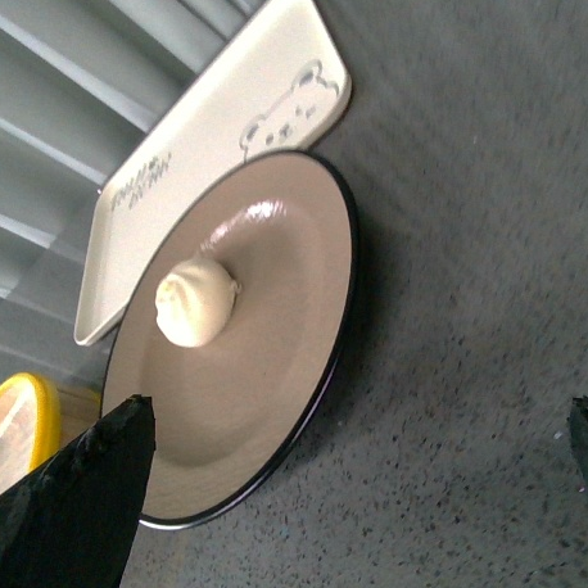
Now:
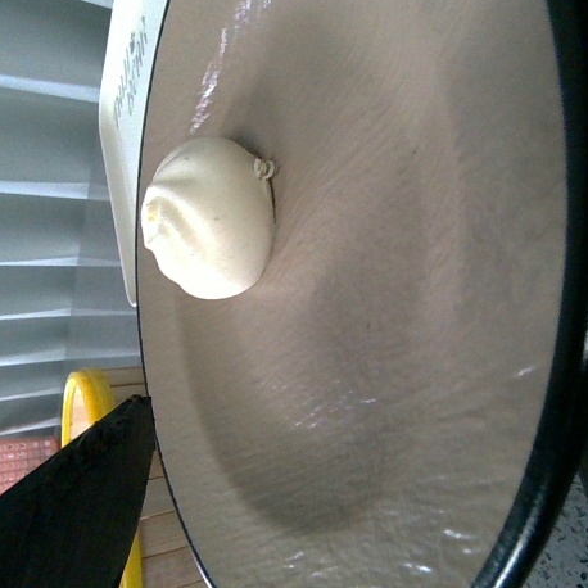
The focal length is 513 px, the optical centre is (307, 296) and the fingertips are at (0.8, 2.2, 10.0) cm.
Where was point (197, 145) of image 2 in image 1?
[205, 262]
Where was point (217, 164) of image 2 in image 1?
[213, 276]
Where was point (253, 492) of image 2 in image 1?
[169, 453]
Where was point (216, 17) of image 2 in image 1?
[237, 205]
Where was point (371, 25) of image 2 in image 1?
[309, 249]
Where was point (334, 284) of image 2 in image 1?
[253, 352]
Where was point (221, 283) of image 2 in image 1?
[191, 337]
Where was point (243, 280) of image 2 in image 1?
[203, 339]
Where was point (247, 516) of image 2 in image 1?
[161, 464]
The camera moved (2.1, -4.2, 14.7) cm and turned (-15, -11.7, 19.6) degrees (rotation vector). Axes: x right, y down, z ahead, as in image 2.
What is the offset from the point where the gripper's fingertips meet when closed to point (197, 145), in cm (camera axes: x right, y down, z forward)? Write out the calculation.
Same point in image 1: (205, 262)
Lens distortion: small
Without the rotation = (205, 262) rotated by (15, 11.7, -19.6) degrees = (279, 146)
Parallax in x = 279 - 197 = 82 px
Pixels from centre = 279 - 307 = -28 px
Depth = (focal length × move right - pixels from centre × move ahead) / parallax = (513 × 2.1 - (-28) × 14.7) / 82 = (1077.3 - (-411.6)) / 82 = 1488.9 / 82 = 18.2 cm
Right of the camera = (x - centre x) × depth / focal length = (197 - 307) × 18.2 / 513 = -3.9 cm
Down from the camera = (y - centre y) × depth / focal length = (145 - 296) × 18.2 / 513 = -5.4 cm
Offset = (right, down, depth) - fingertips = (-3.9, -5.4, 18.2) - (0.8, 2.2, 10.0) = (-4.7, -7.6, 8.2) cm
Would the fingertips close on that exact spot? no
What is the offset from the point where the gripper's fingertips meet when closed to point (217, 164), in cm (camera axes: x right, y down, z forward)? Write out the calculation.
Same point in image 1: (213, 276)
Lens distortion: small
Without the rotation = (213, 276) rotated by (15, 11.7, -19.6) degrees = (291, 157)
Parallax in x = 291 - 217 = 74 px
Pixels from centre = 291 - 307 = -16 px
Depth = (focal length × move right - pixels from centre × move ahead) / parallax = (513 × 2.1 - (-16) × 14.7) / 74 = (1077.3 - (-235.2)) / 74 = 1312.5 / 74 = 17.7 cm
Right of the camera = (x - centre x) × depth / focal length = (217 - 307) × 17.7 / 513 = -3.1 cm
Down from the camera = (y - centre y) × depth / focal length = (164 - 296) × 17.7 / 513 = -4.6 cm
Offset = (right, down, depth) - fingertips = (-3.1, -4.6, 17.7) - (0.8, 2.2, 10.0) = (-3.9, -6.8, 7.7) cm
Would the fingertips close on that exact spot? no
